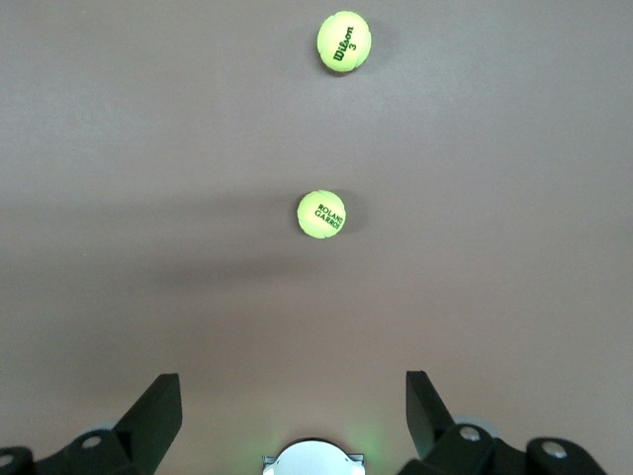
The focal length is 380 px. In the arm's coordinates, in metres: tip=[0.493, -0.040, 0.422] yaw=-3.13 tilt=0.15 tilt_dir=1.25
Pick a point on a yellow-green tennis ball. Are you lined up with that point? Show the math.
Yellow-green tennis ball: at (321, 208)
Where the gripper would land: (321, 212)
Offset right in the picture ≈ 0.001 m
Offset up in the picture ≈ 0.006 m
Picture right, in the arm's axes = (cos(yaw), sin(yaw)) = (cos(-3.13), sin(-3.13)) = (-1.000, -0.012)
Picture up, in the arm's axes = (-sin(yaw), cos(yaw)) = (0.012, -1.000)
Move = offset right * picture right + offset up * picture up = 0.001 * (-1.000, -0.012) + 0.006 * (0.012, -1.000) = (-0.001, -0.006) m
New position = tip + move = (0.493, -0.040) + (-0.001, -0.006) = (0.492, -0.046) m
Distance to move = sqrt((-0.001)^2 + (-0.006)^2) = 0.006 m
Lined up (within 0.02 m)? 0.006 < 0.02, so yes
